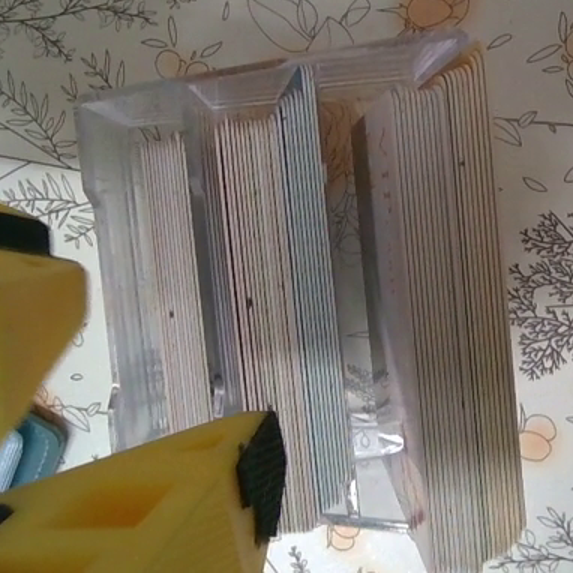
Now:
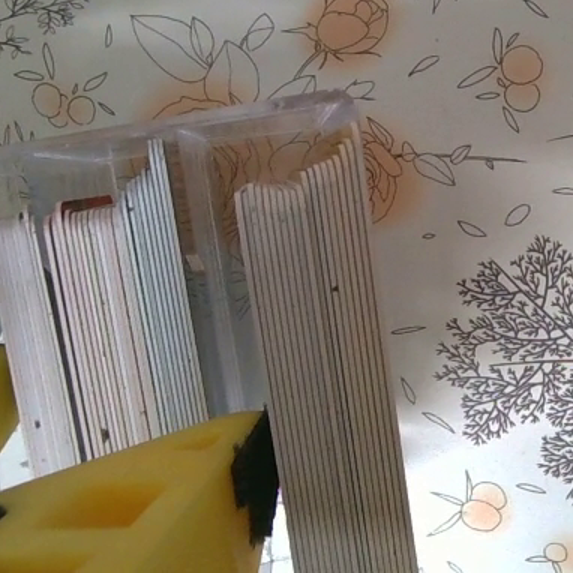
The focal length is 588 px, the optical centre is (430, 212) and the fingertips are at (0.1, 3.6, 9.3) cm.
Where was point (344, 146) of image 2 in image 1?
[474, 58]
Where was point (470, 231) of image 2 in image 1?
[533, 186]
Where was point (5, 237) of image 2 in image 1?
[159, 155]
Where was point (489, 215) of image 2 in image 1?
[551, 172]
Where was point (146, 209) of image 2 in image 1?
[296, 119]
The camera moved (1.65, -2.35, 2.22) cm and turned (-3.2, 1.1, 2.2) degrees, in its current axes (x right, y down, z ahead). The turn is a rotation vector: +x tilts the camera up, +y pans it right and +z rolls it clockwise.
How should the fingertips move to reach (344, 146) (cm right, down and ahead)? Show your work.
In image 1: (474, 58)
Lens distortion: small
Without the rotation = (474, 58) rotated by (3.2, -1.1, -2.2) degrees = (457, 21)
Shift in y = 21 − 146 = -125 px
Pixels from centre = 21 − 212 = -191 px
Depth = (focal length × move down − pixels from centre × move ahead) ÷ shift = (588 × (-2.35) − (-191) × 2.22) ÷ (-125) = (-1381.8 − (-424.02)) ÷ (-125) = -957.78 ÷ (-125) = 7.7 cm
Right of the camera = (x − centre x) × depth ÷ focal length = (344 − 430) × 7.7 ÷ 588 = -1.1 cm
Down from the camera = (y − centre y) × depth ÷ focal length = (146 − 212) × 7.7 ÷ 588 = -0.9 cm
Offset = (right, down, depth) − fingertips = (-1.1, -0.9, 7.7) − (0.1, 3.6, 9.3) = (-1.2, -4.5, -1.6) cm
Would the fingertips close on that exact spot? no
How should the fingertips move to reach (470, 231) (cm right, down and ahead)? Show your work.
In image 1: (533, 186)
Lens distortion: small
Without the rotation = (533, 186) rotated by (3.2, -1.1, -2.2) degrees = (520, 149)
Shift in y = 149 − 231 = -82 px
Pixels from centre = 149 − 212 = -63 px
Depth = (focal length × move down − pixels from centre × move ahead) ÷ shift = (588 × (-2.35) − (-63) × 2.22) ÷ (-82) = (-1381.8 − (-139.86)) ÷ (-82) = -1241.94 ÷ (-82) = 15.1 cm
Right of the camera = (x − centre x) × depth ÷ focal length = (470 − 430) × 15.1 ÷ 588 = 1.0 cm
Down from the camera = (y − centre y) × depth ÷ focal length = (231 − 212) × 15.1 ÷ 588 = 0.5 cm
Offset = (right, down, depth) − fingertips = (1.0, 0.5, 15.1) − (0.1, 3.6, 9.3) = (0.9, -3.1, 5.8) cm
Would the fingertips close on that exact spot? no
